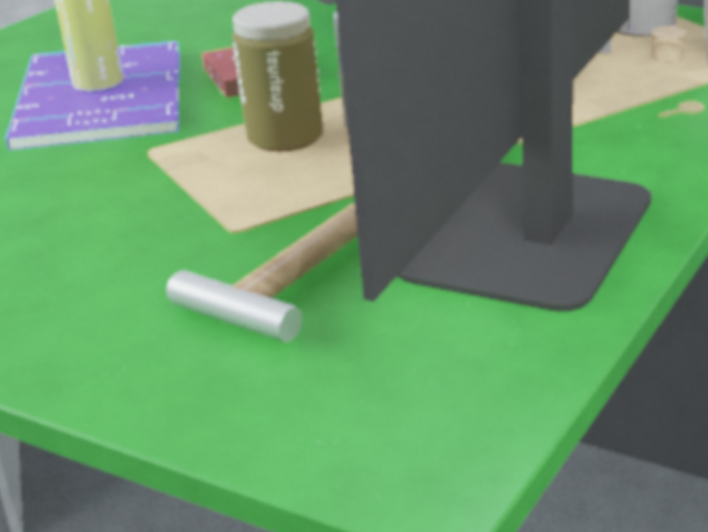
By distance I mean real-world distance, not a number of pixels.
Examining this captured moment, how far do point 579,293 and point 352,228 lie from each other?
208 mm

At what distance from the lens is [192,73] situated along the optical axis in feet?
4.63

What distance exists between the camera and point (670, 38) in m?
1.32

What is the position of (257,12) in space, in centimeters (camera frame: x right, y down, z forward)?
(-9.2, -24.3, 116.7)

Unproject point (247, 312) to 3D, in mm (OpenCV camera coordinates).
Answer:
(-78, 34, 911)

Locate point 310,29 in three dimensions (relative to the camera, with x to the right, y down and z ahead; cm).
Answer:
(-4.2, -22.8, 116.7)

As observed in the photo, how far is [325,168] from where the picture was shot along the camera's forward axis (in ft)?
3.81

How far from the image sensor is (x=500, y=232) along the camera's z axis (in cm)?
101.1

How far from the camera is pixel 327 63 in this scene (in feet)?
4.63

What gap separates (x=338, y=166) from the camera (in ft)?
3.82

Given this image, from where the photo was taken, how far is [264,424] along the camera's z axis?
0.83m

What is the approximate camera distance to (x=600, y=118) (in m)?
1.22

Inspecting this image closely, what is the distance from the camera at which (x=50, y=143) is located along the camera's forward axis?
126.3cm
